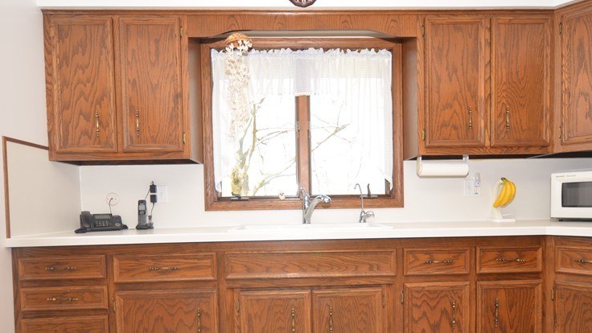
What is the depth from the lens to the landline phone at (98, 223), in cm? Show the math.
Opposite edges: (75, 230), (127, 226)
True size parallel to the image plane ≈ 30.6 cm
Size in the image = √((127 − 75)² + (230 − 226)²) = 52 px
Focal length ≈ 360 px
Distance = focal length × true size ÷ size in the image = 360 × 30.6 ÷ 52 = 211.8 cm
